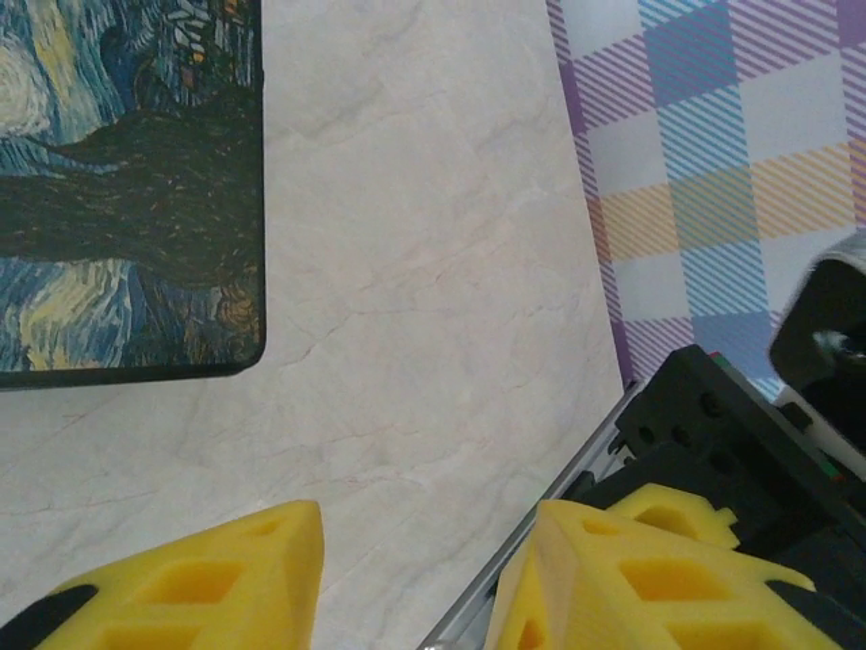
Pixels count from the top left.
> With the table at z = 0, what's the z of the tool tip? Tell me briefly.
The drop is 8.3 inches.
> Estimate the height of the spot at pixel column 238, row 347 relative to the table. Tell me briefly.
Its height is 3.4 inches.
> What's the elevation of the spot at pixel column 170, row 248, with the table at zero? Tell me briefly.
Its height is 3.4 inches.
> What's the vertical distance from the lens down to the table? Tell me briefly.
The camera is at 10.8 inches.
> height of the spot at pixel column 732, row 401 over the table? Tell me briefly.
Its height is 9.5 inches.
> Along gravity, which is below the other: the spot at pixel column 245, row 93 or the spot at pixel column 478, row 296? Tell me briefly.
The spot at pixel column 478, row 296 is lower.
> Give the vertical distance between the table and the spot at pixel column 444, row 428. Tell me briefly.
It's 0.0 inches up.
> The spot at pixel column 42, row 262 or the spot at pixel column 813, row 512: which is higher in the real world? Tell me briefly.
It's the spot at pixel column 813, row 512.
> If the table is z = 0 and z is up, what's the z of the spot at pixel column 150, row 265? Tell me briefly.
Its height is 3.4 inches.
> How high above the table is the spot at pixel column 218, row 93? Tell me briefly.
It's 3.4 inches up.
